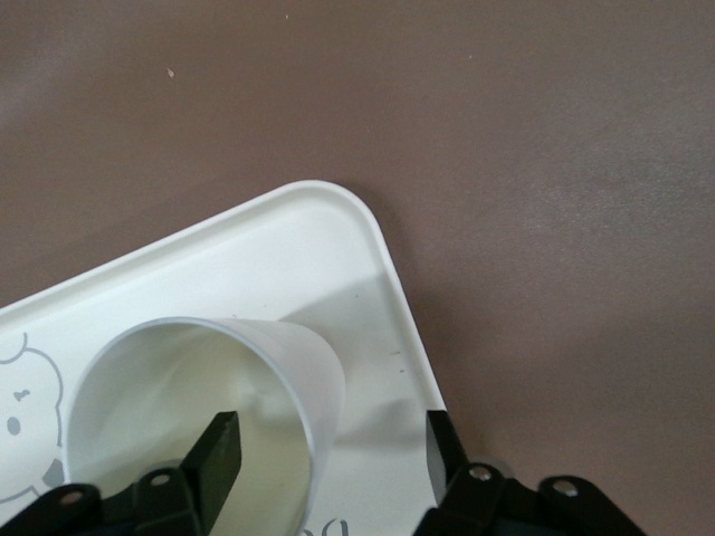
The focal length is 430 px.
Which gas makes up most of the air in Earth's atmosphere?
Nitrogen
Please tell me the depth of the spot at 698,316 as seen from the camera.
Estimated at 0.171 m.
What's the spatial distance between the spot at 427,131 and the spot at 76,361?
I'd say 0.211 m.
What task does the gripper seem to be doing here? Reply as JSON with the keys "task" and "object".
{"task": "picking up or placing", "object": "white cup"}
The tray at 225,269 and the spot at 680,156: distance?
It comes to 0.202 m.
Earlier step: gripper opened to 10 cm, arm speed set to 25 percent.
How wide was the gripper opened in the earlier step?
The gripper was opened to 10 cm.
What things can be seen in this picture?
A white cup, a white tray with a cartoon print, a brown surface and two black gripper jaws are in view.
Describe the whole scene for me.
A white tray with rounded corners and a grey cartoon drawing lies on a plain brown surface. A white cup is on the tray, and the two black jaws of a gripper reach in from the bottom, with one of them over the cup's opening.
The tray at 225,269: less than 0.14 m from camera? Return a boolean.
False
